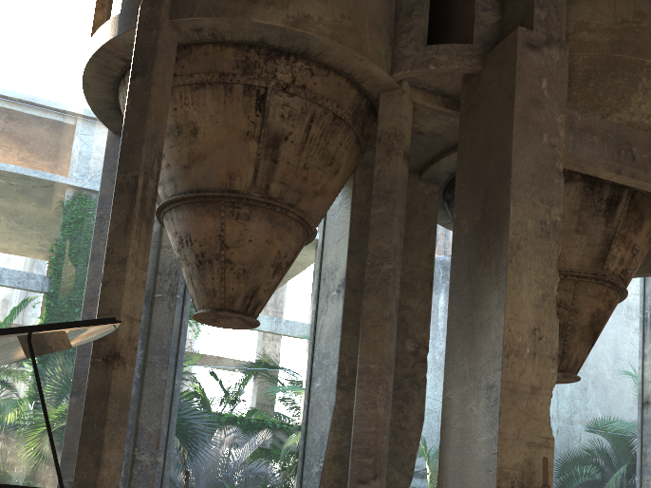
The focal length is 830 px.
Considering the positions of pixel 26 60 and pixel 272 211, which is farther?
pixel 26 60

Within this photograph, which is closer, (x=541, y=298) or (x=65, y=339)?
(x=65, y=339)

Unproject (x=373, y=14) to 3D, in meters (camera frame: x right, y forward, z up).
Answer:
(0.52, 9.73, 2.49)

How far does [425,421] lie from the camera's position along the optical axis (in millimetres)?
48694

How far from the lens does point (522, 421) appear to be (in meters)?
7.73

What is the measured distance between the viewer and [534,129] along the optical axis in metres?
8.71

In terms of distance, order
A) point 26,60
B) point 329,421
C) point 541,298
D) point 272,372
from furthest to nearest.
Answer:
point 272,372
point 26,60
point 329,421
point 541,298

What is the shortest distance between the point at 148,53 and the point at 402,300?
4.82m

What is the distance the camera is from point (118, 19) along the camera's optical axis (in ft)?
31.4

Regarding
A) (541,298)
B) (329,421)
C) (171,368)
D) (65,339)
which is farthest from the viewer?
(171,368)

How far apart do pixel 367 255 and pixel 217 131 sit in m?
2.16

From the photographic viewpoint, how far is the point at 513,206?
8.36 meters

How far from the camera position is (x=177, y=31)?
927 cm

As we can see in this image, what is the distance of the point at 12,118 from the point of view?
155 feet

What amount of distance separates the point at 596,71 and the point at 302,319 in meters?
16.9

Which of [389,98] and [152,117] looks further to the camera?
[389,98]

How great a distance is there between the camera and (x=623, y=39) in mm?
11019

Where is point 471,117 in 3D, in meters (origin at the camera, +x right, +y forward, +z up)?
(1.59, 9.52, 1.36)

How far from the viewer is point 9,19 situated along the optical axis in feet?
87.7

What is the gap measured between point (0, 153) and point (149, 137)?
44.6 m

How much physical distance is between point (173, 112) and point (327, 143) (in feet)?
5.88

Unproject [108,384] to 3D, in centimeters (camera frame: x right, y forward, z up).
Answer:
(-206, 775, -131)

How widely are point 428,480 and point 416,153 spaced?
120 feet
